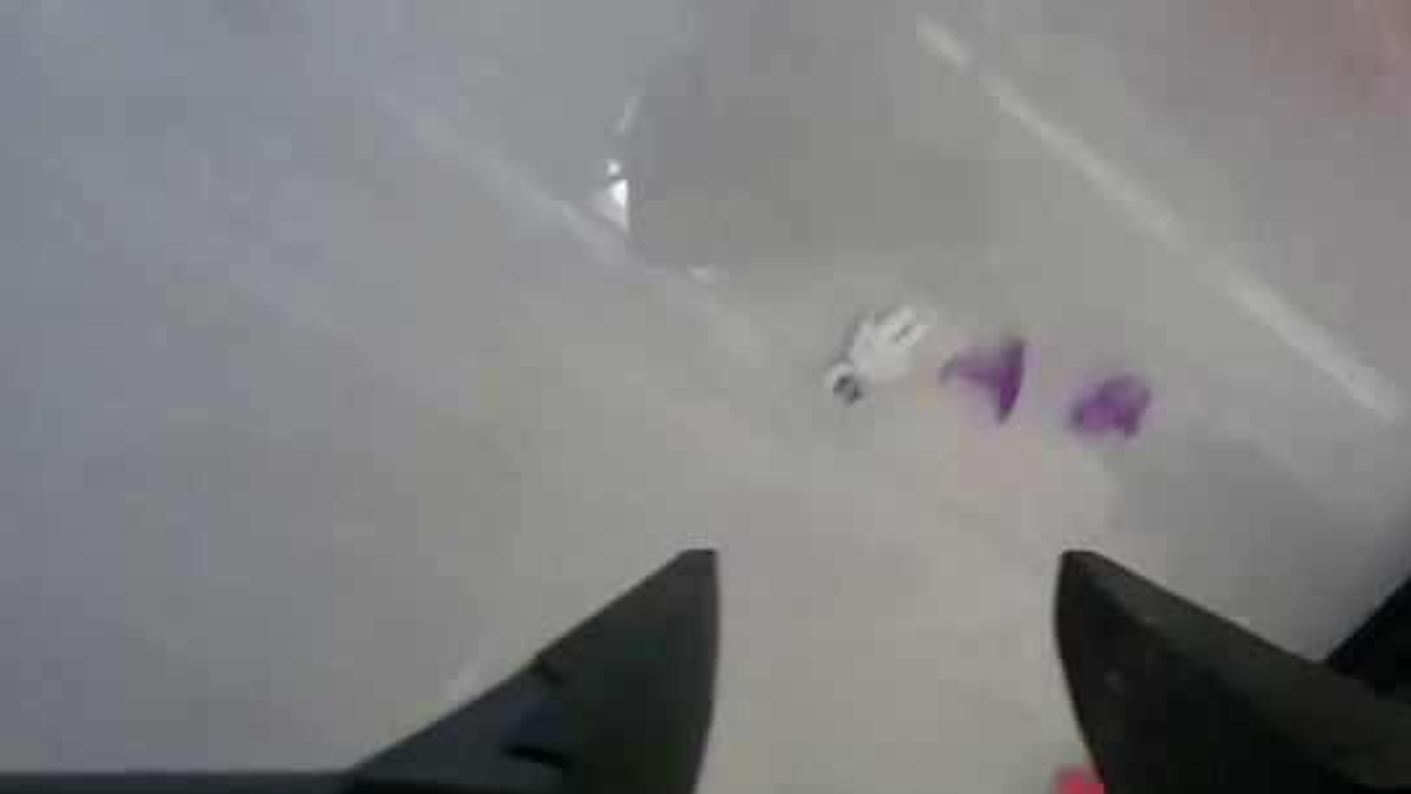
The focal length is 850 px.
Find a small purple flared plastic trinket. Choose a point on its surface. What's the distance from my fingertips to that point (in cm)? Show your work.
Where the fingertips would meet: at (910, 601), depth: about 10.9 cm
Small purple flared plastic trinket: at (985, 368), depth: about 24.6 cm
Forward = object depth - fingertip depth = 24.6 - 10.9 = 13.7 cm
Right of the fingertips: about 3.5 cm
Down from the fingertips: about -4.4 cm
Straight-line distance = sqrt(forward^2 + right^2 + down^2) = sqrt(13.7^2 + 3.5^2 + (-4.4)^2) = 14.8 cm
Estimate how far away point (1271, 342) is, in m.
0.25
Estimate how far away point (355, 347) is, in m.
0.24
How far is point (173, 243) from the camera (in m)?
0.22
